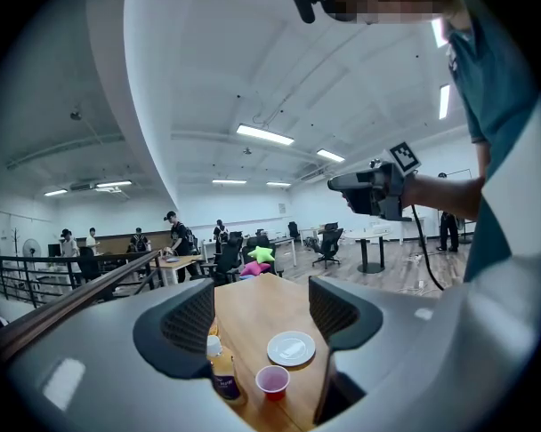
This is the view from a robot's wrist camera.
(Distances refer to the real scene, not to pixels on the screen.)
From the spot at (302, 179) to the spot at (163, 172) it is 556.2cm.
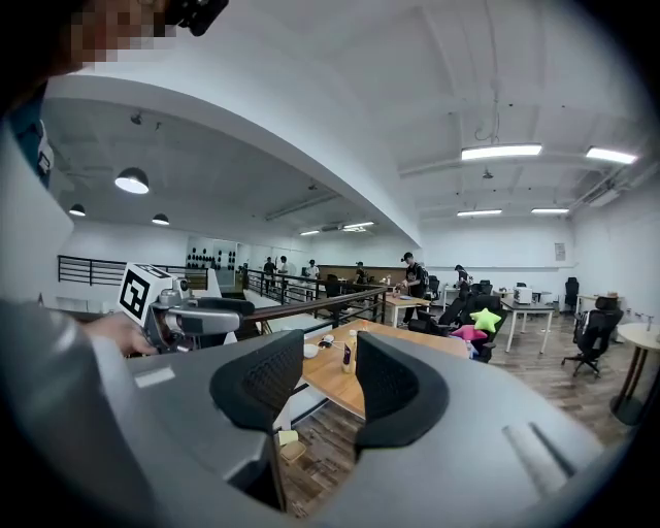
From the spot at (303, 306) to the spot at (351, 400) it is 75.4cm.
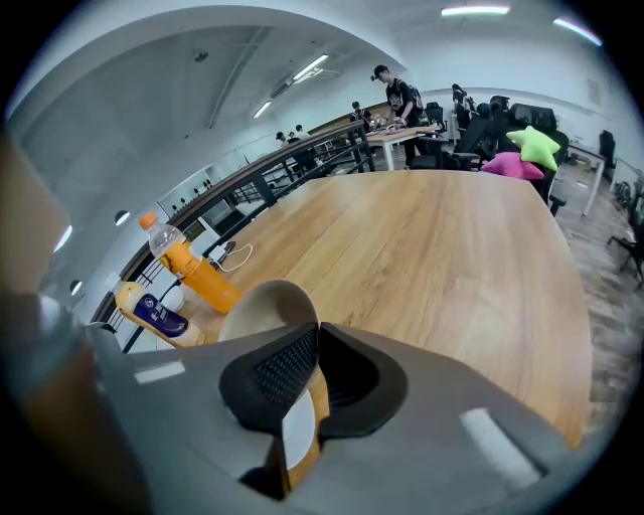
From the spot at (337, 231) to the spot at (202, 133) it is 704.4cm.
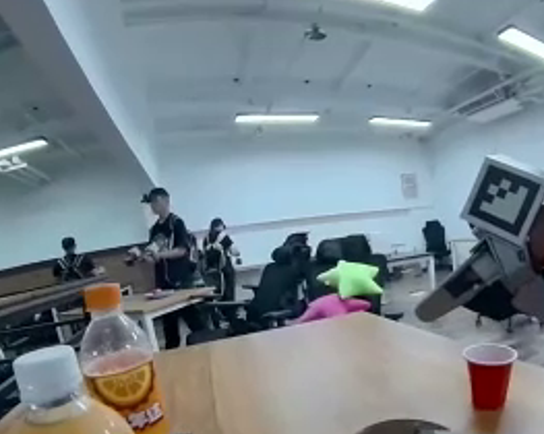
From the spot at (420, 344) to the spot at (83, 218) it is 601.1cm.
